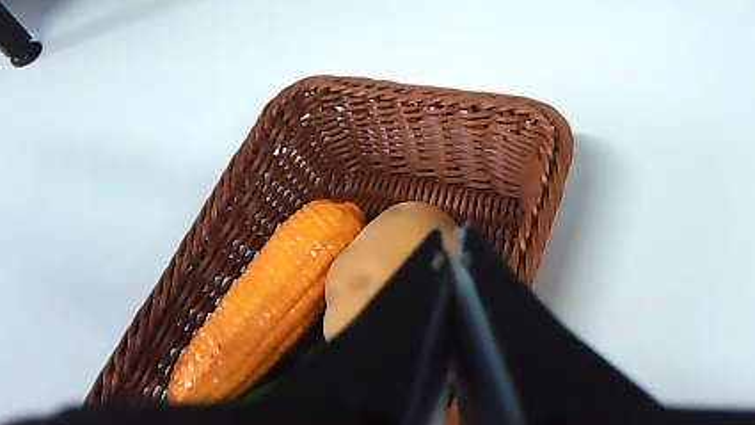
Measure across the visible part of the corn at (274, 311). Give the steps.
True span ≈ 4.5 cm
Edge pixels: (234, 280), (304, 335)
Span in the image = √((304 - 234)² + (335 - 280)²) = 89 px
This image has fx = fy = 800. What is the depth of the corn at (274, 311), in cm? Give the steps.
Distance = focal length × true span / span in the image = 800 × 4.5 / 89 = 40.4 cm
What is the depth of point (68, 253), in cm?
53.8
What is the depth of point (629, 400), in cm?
7.9
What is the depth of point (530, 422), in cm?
7.3
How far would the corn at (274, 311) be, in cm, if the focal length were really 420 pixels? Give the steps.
Distance = focal length × true span / span in the image = 420 × 4.5 / 89 = 21.2 cm
